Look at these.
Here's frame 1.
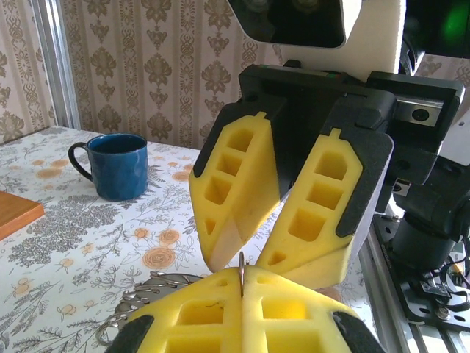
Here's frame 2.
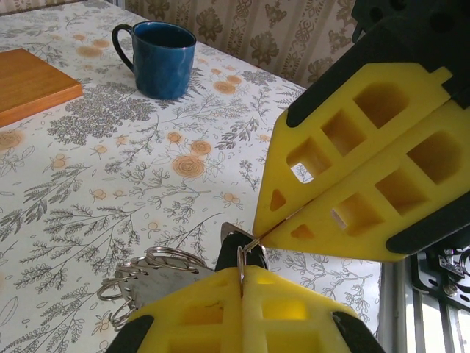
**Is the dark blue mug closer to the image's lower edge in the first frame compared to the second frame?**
yes

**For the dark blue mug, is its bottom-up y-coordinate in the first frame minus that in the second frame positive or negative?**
negative

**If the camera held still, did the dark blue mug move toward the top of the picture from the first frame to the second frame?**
yes

